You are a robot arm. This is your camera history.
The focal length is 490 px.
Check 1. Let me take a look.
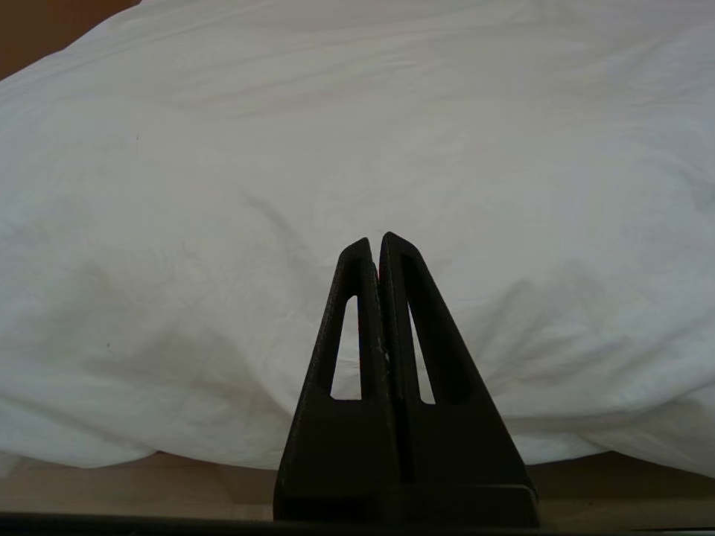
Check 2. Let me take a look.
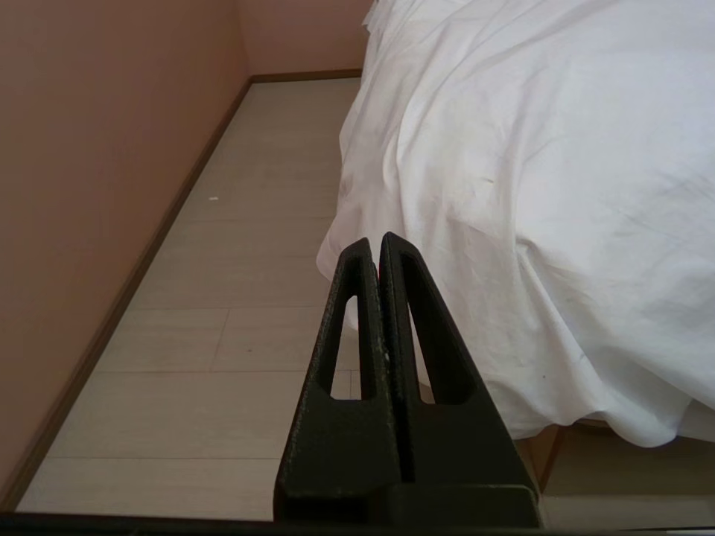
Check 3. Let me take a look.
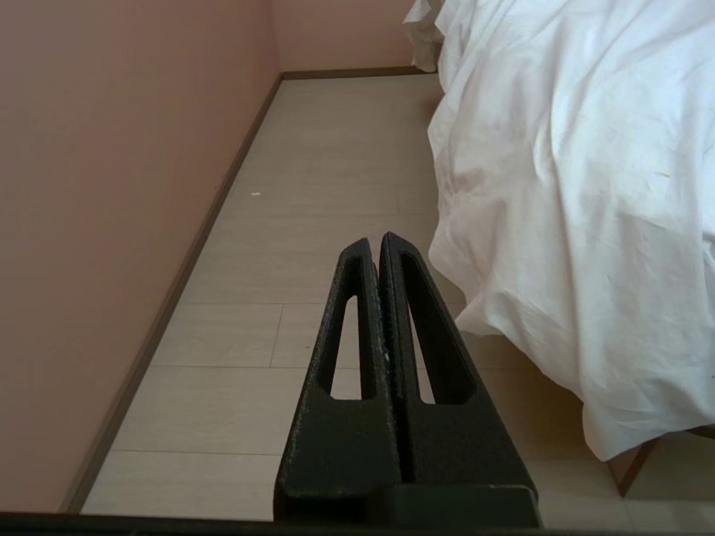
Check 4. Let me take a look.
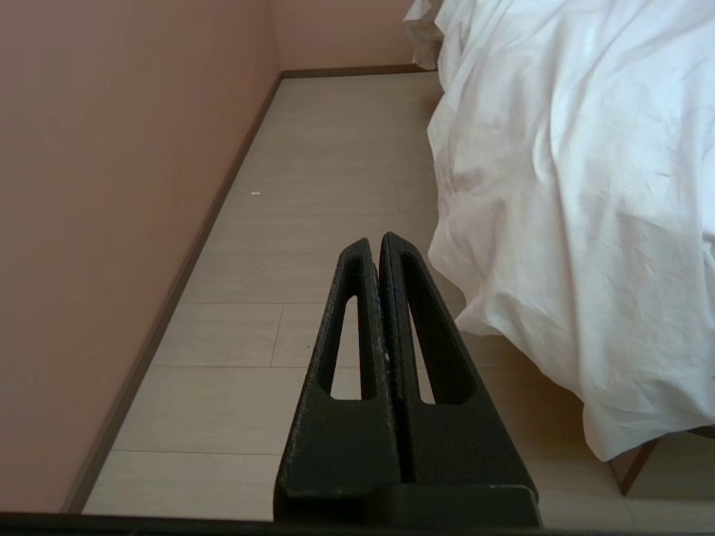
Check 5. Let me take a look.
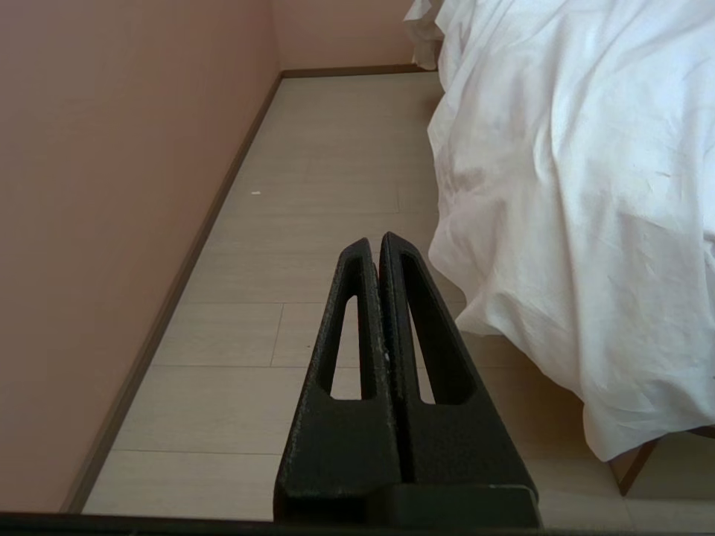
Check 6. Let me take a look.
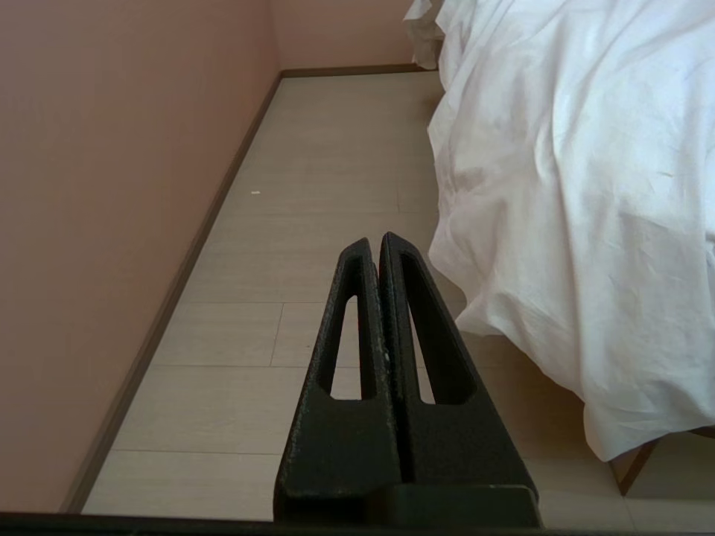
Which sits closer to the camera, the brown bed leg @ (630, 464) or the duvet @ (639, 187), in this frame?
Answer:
The duvet sits closer.
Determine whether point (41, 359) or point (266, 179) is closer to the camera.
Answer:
That would be point (41, 359).
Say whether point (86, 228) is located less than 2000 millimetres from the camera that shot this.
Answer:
Yep
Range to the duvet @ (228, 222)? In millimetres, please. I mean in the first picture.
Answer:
357 millimetres.
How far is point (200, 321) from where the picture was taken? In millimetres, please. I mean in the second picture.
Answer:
Roughly 1145 millimetres.
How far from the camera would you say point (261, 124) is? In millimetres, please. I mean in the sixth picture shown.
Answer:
It's roughly 2107 millimetres from the lens.
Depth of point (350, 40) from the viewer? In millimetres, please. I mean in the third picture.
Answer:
About 2542 millimetres from the camera.
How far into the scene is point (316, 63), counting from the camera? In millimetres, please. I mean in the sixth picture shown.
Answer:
2613 millimetres, roughly.
